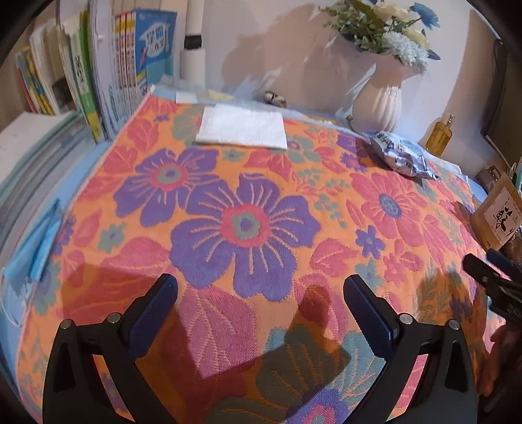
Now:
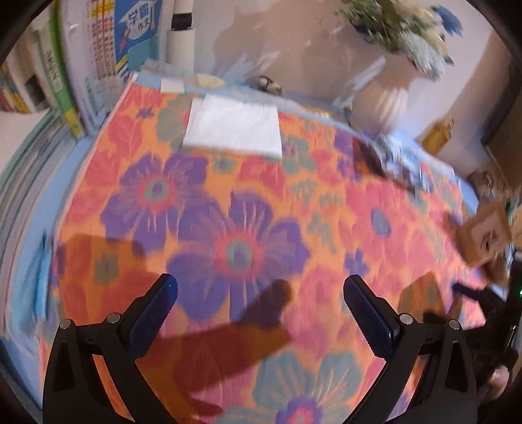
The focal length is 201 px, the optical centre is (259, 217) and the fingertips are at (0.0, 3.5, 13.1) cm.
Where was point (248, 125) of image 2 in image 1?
[255, 126]
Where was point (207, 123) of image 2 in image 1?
[217, 125]
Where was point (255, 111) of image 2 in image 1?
[262, 116]
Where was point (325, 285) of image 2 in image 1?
[338, 258]
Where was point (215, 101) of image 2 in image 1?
[225, 109]
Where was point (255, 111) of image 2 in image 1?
[261, 116]
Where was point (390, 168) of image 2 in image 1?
[392, 155]
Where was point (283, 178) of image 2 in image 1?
[289, 166]
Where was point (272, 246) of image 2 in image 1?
[280, 219]
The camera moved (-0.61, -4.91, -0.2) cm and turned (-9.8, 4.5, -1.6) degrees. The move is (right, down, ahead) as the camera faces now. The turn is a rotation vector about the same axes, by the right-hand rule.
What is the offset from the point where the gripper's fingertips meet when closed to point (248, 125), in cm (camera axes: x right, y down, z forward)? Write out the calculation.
Match in image 1: (255, 126)
Lens distortion: small
With the camera's turn undone = (255, 126) rotated by (9.8, -4.5, 1.6) degrees = (241, 80)
Shift in y = 80 - 125 = -45 px
Pixels from centre = 80 - 217 = -137 px
Depth = (focal length × move down - pixels from centre × move ahead) / shift = (201 × (-4.91) - (-137) × (-0.2)) / (-45) = (-986.91 - 27.4) / (-45) = -1014.31 / (-45) = 22.5 cm
Right of the camera ≈ -1.3 cm
Down from the camera ≈ -11.1 cm
Offset = (right, down, depth) - fingertips = (-1.3, -11.1, 22.5) - (0.0, 3.5, 13.1) = (-1.3, -14.6, 9.4) cm
If I closed now, would that point be between the fingertips? no
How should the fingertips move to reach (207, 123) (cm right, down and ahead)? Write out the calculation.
Match in image 1: (217, 125)
Lens distortion: large, but it mostly cancels out here
With the camera's turn undone = (217, 125) rotated by (9.8, -4.5, 1.6) degrees = (198, 75)
Shift in y = 75 - 123 = -48 px
Pixels from centre = 75 - 217 = -142 px
Depth = (focal length × move down - pixels from centre × move ahead) / shift = (201 × (-4.91) - (-142) × (-0.2)) / (-48) = (-986.91 - 28.4) / (-48) = -1015.31 / (-48) = 21.2 cm
Right of the camera ≈ -6.1 cm
Down from the camera ≈ -11.0 cm
Offset = (right, down, depth) - fingertips = (-6.1, -11.0, 21.2) - (0.0, 3.5, 13.1) = (-6.1, -14.5, 8.1) cm
If I closed now, would that point be between the fingertips? no
